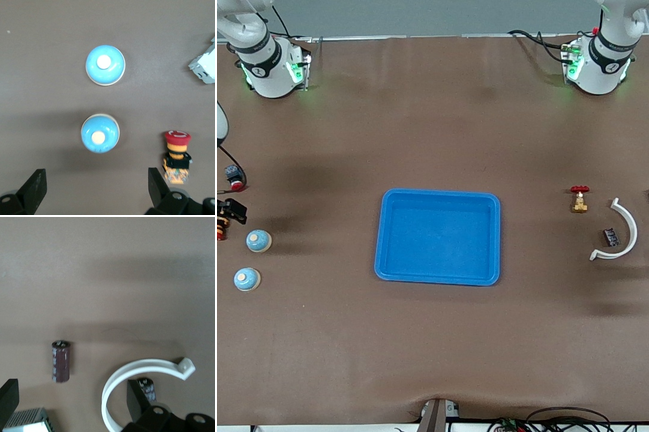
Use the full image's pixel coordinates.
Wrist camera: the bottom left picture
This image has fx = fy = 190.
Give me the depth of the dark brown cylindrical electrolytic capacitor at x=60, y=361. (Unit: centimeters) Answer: 28.3 cm
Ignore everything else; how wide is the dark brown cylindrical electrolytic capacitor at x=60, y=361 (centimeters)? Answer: 2.6 cm
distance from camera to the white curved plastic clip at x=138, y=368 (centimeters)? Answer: 27.7 cm
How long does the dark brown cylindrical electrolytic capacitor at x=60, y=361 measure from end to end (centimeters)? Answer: 6.7 cm
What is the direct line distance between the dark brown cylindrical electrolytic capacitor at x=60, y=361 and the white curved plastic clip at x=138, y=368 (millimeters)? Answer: 119 mm
